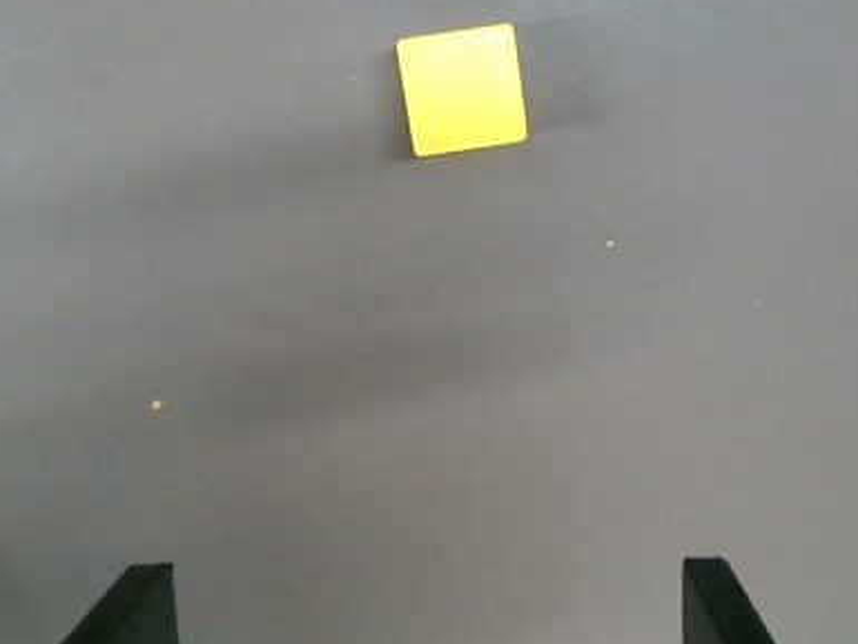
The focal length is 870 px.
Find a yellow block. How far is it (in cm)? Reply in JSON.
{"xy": [464, 96], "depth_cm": 36.6}
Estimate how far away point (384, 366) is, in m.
0.440
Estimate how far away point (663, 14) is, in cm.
39.7
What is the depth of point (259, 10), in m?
0.396
